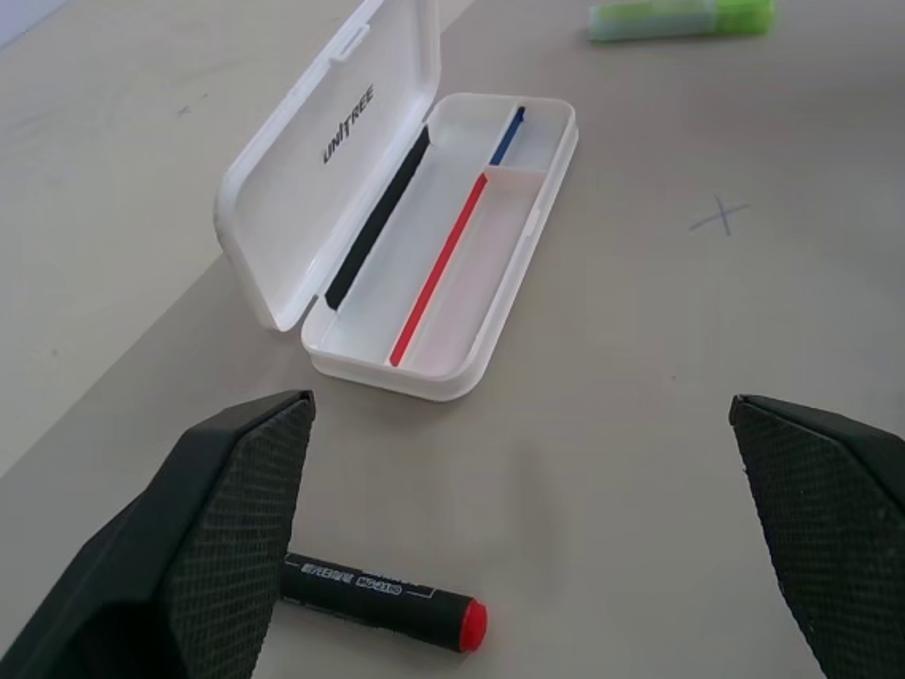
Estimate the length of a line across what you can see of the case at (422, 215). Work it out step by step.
Actual span ≈ 11.6 cm
Endpoints: (285, 99), (515, 293)
Apparent span = sqrt((515 - 285)^2 + (293 - 99)^2) = 301 px
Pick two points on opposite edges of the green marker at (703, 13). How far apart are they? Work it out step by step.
Actual span ≈ 10.4 cm
Endpoints: (590, 18), (774, 10)
Apparent span = sqrt((774 - 590)^2 + (18 - 10)^2) = 184 px
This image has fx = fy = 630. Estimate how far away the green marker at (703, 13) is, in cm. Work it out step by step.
Depth = focal length * actual span / apparent span = 630 * 10.4 / 184 = 35.6 cm
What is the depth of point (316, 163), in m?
0.243
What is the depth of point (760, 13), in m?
0.355
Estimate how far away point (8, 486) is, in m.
0.285
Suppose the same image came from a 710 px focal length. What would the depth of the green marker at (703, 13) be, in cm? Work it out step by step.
Depth = focal length * actual span / apparent span = 710 * 10.4 / 184 = 40.1 cm
